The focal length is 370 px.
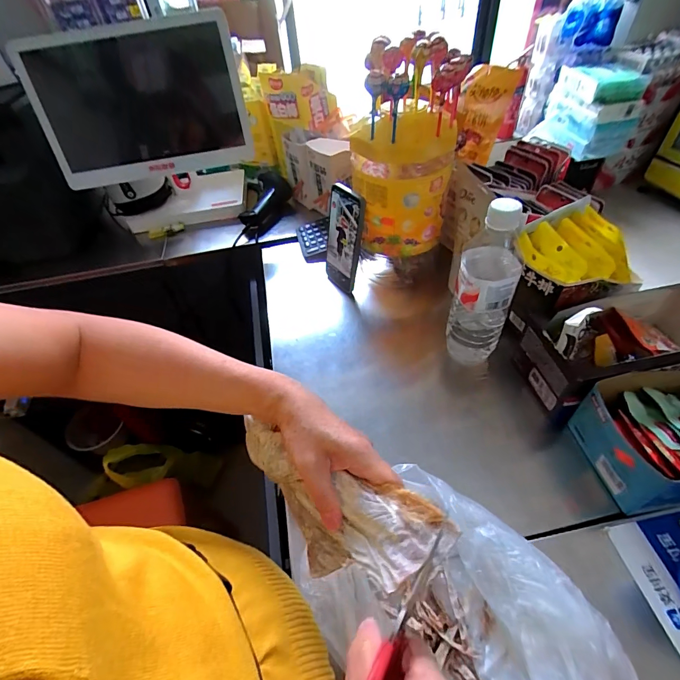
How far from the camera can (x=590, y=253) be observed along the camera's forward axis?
444 mm

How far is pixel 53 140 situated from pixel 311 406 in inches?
30.42

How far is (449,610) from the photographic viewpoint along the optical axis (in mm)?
325

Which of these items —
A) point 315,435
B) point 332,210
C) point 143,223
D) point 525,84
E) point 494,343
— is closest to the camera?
point 315,435

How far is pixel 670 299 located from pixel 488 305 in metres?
0.247

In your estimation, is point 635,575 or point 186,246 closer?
point 635,575

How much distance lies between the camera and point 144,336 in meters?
0.324

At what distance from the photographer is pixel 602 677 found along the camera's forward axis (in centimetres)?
27.7

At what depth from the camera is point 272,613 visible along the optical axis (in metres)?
0.265

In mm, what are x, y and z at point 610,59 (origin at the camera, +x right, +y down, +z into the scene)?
(1304, -1353, 1783)

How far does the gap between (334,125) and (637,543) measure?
833 mm

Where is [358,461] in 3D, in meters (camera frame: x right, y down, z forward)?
(0.015, 0.097, 0.295)

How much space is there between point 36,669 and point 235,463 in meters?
1.222

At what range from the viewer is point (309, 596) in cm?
33.5

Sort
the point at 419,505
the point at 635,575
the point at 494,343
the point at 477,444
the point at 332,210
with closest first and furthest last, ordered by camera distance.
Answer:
the point at 419,505 → the point at 635,575 → the point at 494,343 → the point at 332,210 → the point at 477,444

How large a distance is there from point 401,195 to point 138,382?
0.385 meters

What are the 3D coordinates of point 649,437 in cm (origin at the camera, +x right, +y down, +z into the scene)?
(31.3, 9.8, 37.4)

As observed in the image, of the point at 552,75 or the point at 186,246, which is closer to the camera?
the point at 186,246

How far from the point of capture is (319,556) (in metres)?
0.306

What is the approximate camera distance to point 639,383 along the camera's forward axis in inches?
16.03

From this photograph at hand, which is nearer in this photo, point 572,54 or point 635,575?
point 635,575

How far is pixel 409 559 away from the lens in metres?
0.255
